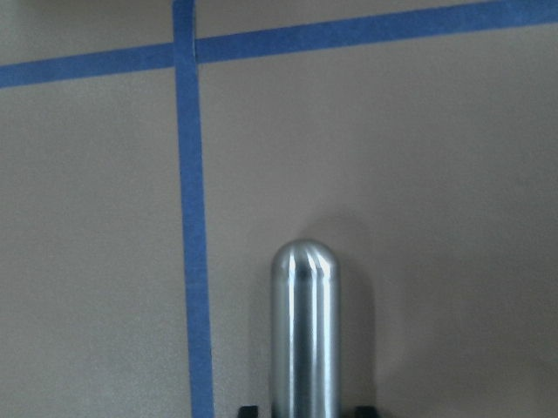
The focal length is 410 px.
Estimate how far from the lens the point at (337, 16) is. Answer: 0.148 m
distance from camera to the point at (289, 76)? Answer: 0.153 m
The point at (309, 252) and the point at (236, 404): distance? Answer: 0.071 m
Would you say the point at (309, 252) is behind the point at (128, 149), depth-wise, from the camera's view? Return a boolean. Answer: False
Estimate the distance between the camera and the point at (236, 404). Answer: 0.162 m
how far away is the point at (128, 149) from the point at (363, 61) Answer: 0.099 m
